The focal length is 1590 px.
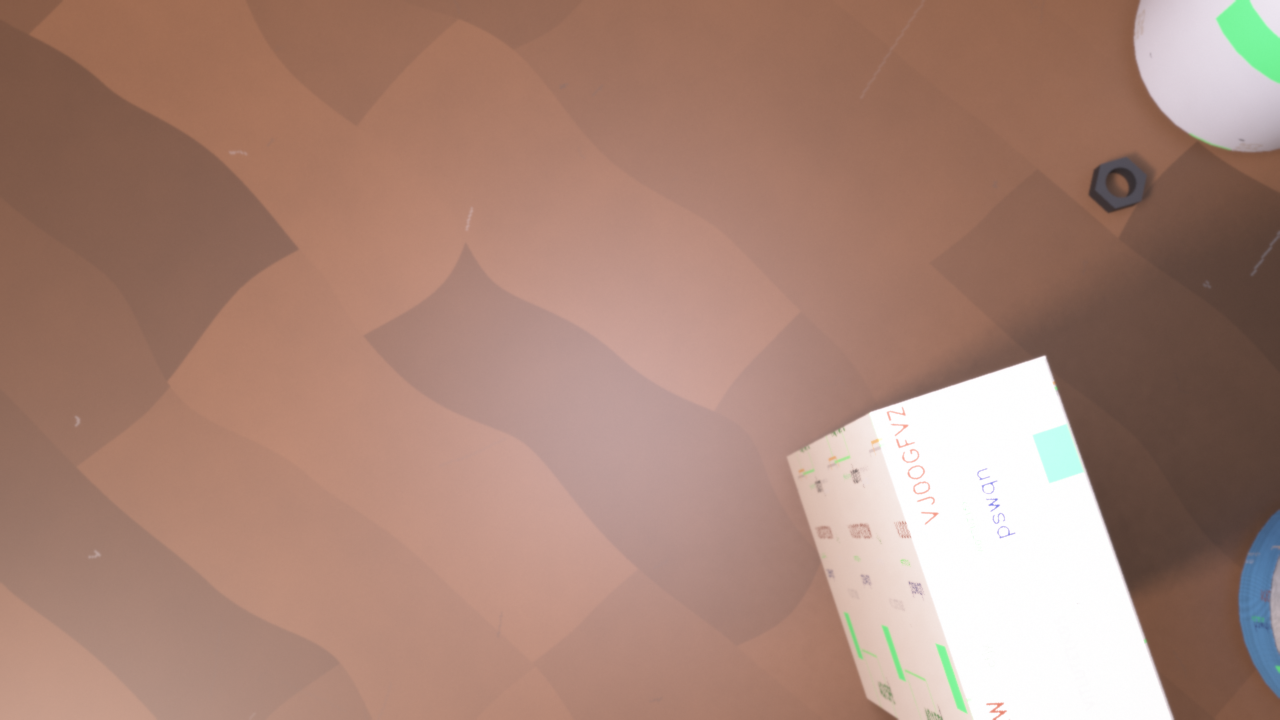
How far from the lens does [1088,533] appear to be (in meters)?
0.348

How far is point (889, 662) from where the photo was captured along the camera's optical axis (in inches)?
17.62

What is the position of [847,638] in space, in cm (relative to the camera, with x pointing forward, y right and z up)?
(53.0, 6.9, -9.3)

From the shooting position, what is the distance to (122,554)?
533mm

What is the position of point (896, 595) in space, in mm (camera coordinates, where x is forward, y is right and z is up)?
(396, 64, -59)

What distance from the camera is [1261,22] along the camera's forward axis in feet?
1.501

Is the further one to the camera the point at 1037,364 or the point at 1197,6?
the point at 1197,6

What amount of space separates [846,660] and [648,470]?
91mm

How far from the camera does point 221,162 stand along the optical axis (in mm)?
548

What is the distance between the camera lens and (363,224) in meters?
0.546

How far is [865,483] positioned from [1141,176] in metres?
0.213

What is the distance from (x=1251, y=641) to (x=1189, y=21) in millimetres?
201

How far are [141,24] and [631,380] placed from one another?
211mm

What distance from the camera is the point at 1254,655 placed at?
52.3 centimetres

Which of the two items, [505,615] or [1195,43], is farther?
[505,615]

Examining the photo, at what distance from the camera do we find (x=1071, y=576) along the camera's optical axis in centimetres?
34.7

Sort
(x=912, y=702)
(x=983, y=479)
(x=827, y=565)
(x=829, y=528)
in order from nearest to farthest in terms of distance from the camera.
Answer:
1. (x=983, y=479)
2. (x=912, y=702)
3. (x=829, y=528)
4. (x=827, y=565)
